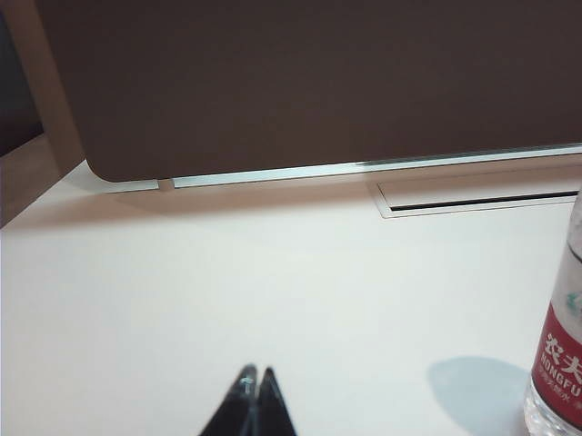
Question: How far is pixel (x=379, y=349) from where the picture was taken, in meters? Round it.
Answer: approx. 0.32 meters

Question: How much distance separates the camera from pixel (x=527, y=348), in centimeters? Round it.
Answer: approx. 30 centimeters

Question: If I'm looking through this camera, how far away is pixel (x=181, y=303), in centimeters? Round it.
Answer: approx. 39 centimeters

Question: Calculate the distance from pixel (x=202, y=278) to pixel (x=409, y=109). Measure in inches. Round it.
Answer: approx. 14 inches

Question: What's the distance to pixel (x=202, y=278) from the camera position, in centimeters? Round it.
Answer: approx. 42 centimeters

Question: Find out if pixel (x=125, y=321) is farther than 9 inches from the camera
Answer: yep

